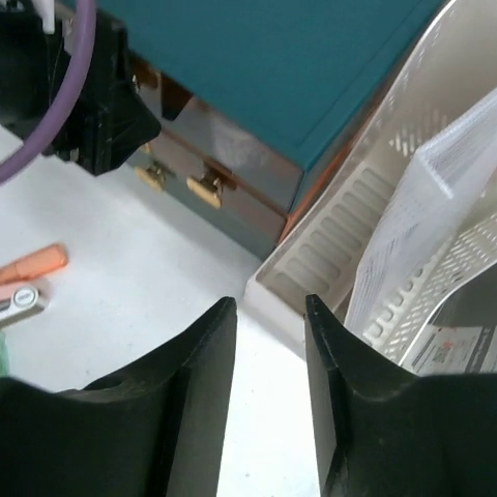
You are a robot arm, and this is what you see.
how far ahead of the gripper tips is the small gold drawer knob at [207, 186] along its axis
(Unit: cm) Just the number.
20.1
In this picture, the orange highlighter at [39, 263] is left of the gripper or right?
left
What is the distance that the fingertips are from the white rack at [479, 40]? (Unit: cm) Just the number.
31.2
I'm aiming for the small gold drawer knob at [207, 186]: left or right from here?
left
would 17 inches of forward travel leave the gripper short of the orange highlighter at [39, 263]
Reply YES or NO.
NO
